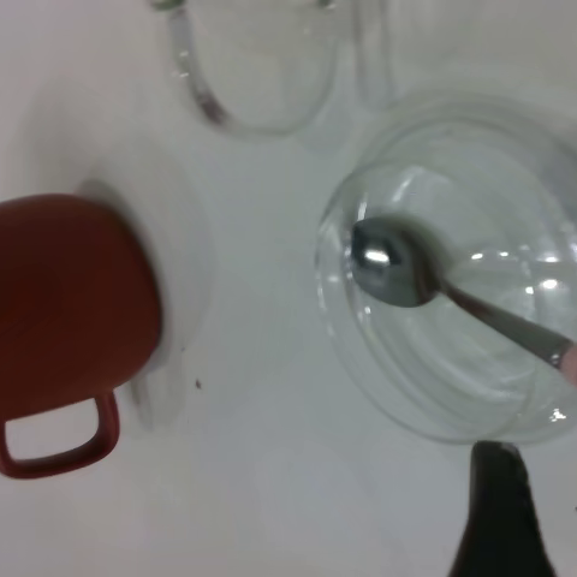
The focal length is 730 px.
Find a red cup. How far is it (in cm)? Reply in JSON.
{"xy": [63, 307], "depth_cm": 28.4}
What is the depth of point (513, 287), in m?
0.186
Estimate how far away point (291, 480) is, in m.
0.287
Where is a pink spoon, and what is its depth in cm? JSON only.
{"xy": [501, 315], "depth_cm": 18.5}
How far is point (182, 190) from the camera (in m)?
0.281
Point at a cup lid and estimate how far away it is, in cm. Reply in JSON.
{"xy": [471, 271], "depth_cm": 19.4}
